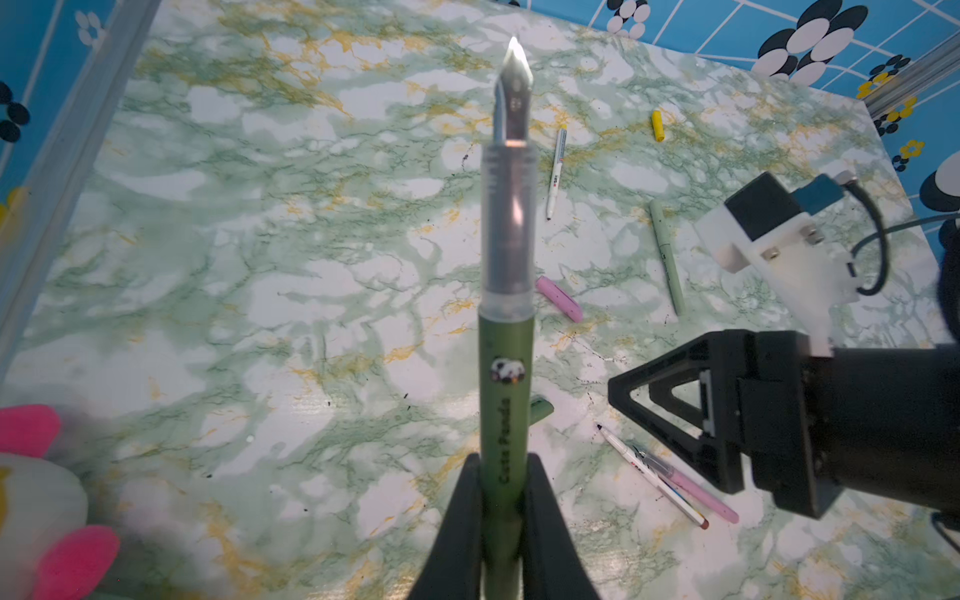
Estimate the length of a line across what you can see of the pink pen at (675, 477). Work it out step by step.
True span ~ 11.8 cm
Opposite edges: (632, 448), (738, 519)
Span in pixels = sqrt((738 - 632)**2 + (519 - 448)**2) = 128 px
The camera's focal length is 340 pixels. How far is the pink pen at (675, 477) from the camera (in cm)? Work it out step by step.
Distance from the camera = focal length * true span / span in pixels = 340 * 11.8 / 128 = 31.3 cm
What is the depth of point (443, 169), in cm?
37.0
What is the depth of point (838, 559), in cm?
34.2
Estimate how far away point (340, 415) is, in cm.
27.3
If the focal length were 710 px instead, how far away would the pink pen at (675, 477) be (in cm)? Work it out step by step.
Distance from the camera = focal length * true span / span in pixels = 710 * 11.8 / 128 = 65.5 cm
